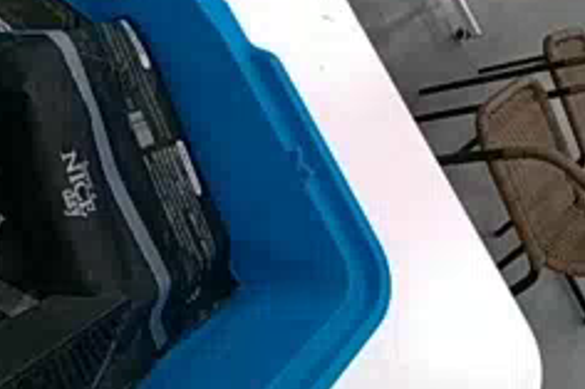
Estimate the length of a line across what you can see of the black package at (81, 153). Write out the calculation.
Real size ≈ 12.6 cm
Opposite edges: (23, 33), (171, 339)
Apparent size = √((171 - 23)² + (339 - 33)²) = 340 px
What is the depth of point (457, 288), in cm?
38.5
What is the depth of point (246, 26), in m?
0.34
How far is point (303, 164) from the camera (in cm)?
22.5
